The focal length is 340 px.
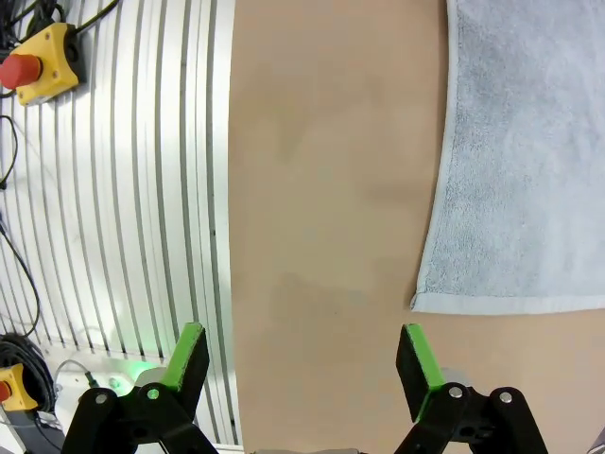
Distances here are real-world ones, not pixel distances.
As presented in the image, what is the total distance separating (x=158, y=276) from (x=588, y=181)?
474mm

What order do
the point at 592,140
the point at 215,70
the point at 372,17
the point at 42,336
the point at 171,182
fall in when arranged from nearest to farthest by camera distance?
1. the point at 372,17
2. the point at 592,140
3. the point at 215,70
4. the point at 171,182
5. the point at 42,336

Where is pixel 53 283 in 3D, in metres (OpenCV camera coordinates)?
(-0.359, 0.071, 0.395)

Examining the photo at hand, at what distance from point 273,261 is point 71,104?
1.089 ft

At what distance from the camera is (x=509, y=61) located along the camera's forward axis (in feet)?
0.664

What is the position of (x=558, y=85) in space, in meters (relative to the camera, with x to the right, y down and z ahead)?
(0.209, -0.121, 0.206)

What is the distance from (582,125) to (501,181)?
0.353 ft

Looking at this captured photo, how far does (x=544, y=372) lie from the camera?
284 mm

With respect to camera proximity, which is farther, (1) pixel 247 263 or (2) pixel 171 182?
(2) pixel 171 182

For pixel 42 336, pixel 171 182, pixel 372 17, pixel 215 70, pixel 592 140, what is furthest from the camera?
pixel 42 336

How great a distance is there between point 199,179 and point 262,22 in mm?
202

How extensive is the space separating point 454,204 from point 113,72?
0.381 m

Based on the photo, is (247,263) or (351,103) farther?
(247,263)

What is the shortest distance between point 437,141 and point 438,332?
15.3cm

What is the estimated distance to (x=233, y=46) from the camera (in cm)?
20.0

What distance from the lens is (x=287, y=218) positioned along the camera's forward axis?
0.233m

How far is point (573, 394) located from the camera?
30.2 centimetres

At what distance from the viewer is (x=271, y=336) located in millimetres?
259

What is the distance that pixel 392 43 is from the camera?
20.1 cm

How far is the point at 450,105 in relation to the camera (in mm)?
213

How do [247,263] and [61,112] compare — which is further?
[61,112]

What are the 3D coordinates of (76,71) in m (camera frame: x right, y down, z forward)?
(-0.264, -0.188, 0.302)

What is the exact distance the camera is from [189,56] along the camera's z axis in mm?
322
